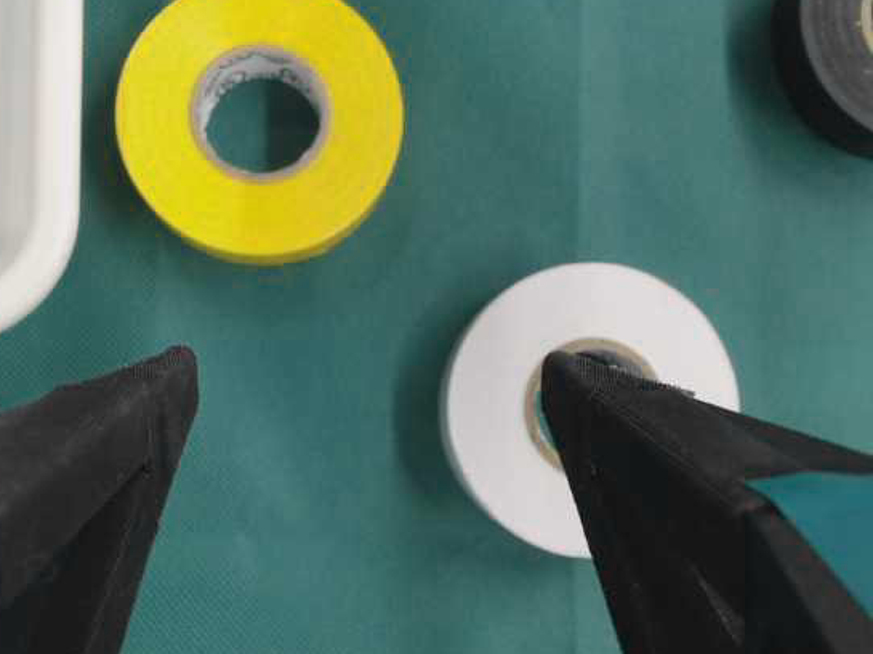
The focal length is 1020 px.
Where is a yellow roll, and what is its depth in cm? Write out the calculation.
Position in the image: (167, 116)
Edge pixels: (157, 14), (363, 220)
Size in pixels = sqrt((363 - 157)**2 + (220 - 14)**2) = 291 px
True size ~ 7.5 cm
Depth = focal length * true size / size in pixels = 1020 * 7.5 / 291 = 26.3 cm
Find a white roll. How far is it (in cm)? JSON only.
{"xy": [615, 302], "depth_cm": 26.3}
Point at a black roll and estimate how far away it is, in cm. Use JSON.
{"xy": [824, 53], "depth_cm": 27.0}
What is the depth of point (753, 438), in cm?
11.2
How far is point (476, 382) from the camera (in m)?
0.260
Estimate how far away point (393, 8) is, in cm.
28.4
